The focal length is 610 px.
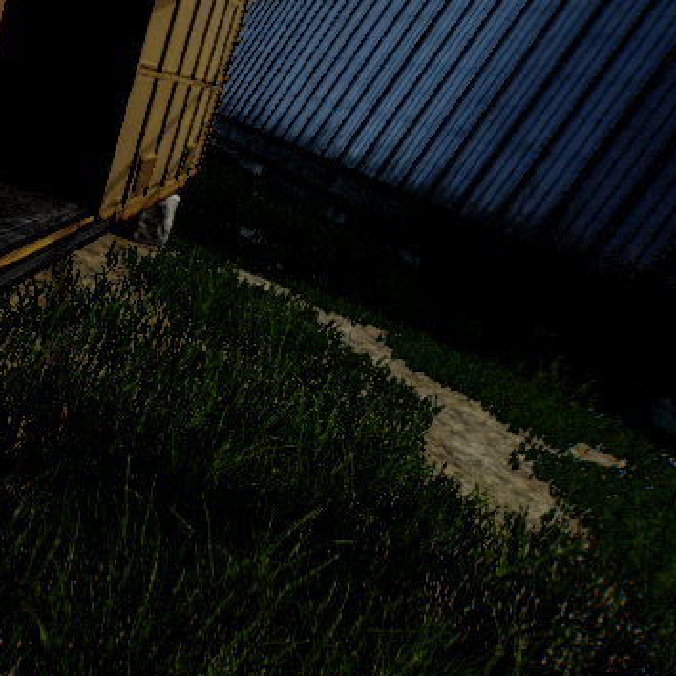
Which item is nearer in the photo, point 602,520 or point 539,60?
point 602,520

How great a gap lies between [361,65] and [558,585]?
23920mm

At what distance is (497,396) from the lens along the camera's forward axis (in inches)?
355

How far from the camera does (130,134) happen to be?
18.8 feet

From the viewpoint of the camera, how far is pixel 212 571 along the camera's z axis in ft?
9.67

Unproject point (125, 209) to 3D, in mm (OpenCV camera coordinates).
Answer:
(-2421, -1462, 6512)

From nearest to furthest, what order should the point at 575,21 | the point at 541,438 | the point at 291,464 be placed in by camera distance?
the point at 291,464 → the point at 541,438 → the point at 575,21

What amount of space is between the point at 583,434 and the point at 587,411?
4.49 ft

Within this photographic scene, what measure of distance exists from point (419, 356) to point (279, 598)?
6.55 meters

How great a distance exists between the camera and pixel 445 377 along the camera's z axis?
9.09 meters

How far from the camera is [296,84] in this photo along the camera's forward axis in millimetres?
29008

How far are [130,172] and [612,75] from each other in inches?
541

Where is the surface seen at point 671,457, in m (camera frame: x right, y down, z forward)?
(5.09, 1.70, 11.15)

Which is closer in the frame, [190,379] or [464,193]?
[190,379]

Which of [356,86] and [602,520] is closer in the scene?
[602,520]

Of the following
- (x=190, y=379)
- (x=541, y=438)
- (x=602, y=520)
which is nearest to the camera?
(x=190, y=379)

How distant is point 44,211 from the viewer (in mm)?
4860

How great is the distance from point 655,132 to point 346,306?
8639 mm

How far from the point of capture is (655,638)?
4.98m

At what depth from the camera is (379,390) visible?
7.32 m

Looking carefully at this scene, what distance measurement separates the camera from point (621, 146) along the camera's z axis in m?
14.5

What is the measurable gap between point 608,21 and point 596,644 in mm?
16538

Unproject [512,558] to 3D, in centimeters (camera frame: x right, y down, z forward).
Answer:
(111, 141, 469)
